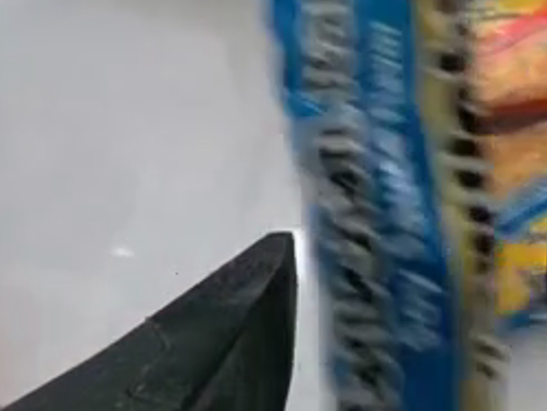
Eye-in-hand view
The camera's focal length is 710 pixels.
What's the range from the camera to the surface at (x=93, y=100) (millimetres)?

462 mm.

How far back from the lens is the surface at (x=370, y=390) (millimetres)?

115 mm.

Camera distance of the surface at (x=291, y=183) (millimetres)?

409 mm.

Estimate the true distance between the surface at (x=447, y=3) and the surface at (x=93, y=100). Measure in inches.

15.0 in.

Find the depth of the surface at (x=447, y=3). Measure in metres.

0.108 m.

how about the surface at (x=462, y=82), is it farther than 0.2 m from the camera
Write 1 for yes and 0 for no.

0

